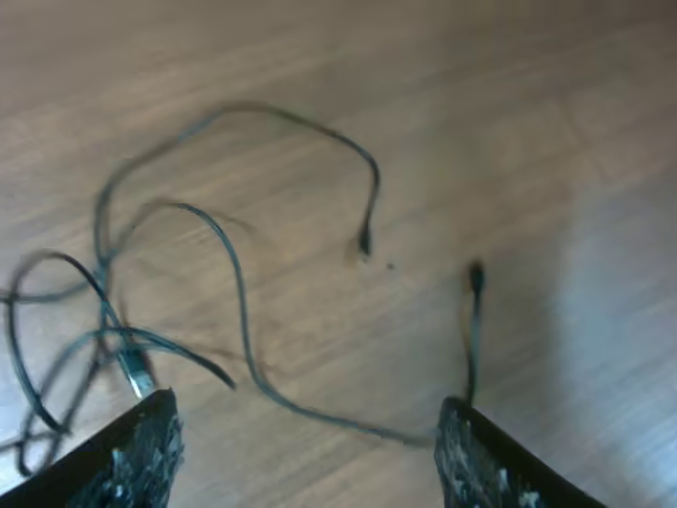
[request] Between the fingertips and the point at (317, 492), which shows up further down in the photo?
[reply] In the photo, the point at (317, 492) appears further down.
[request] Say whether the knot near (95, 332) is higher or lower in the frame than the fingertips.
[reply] The knot near (95, 332) is higher in the frame.
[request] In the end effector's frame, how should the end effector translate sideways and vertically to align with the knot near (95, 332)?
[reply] The gripper should go 143 mm left and 105 mm down.
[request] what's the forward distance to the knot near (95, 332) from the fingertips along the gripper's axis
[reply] About 175 mm, forward only.
